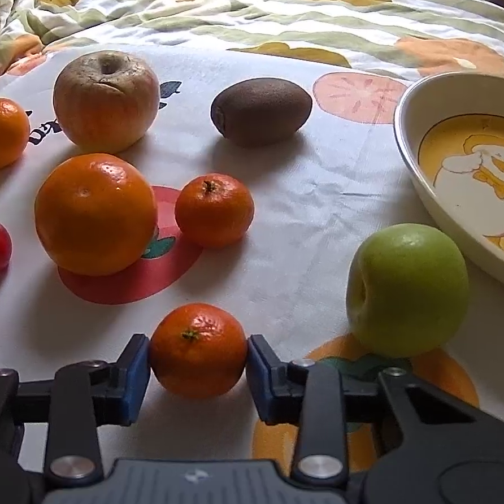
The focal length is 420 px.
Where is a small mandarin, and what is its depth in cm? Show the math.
Location: (198, 350)
Endpoints: (198, 303), (198, 399)
Size in pixels = 399 - 303 = 96 px
Actual size: about 3.2 cm
Depth = focal length * actual size / size in pixels = 420 * 3.2 / 96 = 14.0 cm
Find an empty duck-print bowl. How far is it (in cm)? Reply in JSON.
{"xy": [424, 181], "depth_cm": 17.9}
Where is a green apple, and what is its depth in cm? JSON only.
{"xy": [408, 289], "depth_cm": 14.0}
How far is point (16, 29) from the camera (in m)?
0.952
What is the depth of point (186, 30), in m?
0.899
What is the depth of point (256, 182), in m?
0.247
